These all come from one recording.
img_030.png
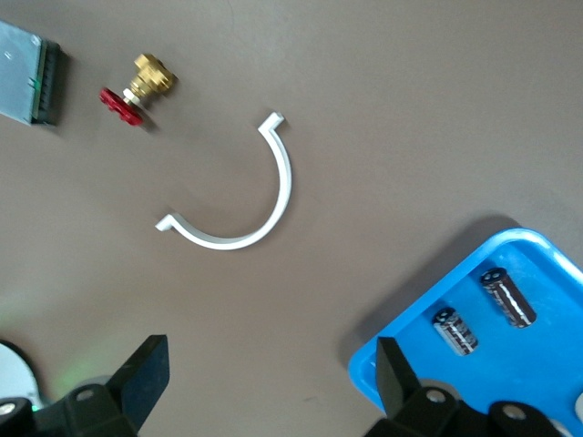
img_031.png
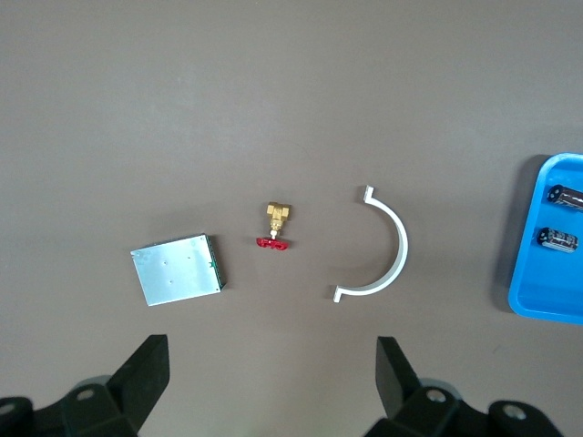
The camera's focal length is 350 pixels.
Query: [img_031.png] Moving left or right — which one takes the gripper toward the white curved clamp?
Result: right
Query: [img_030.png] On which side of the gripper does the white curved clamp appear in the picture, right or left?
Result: left
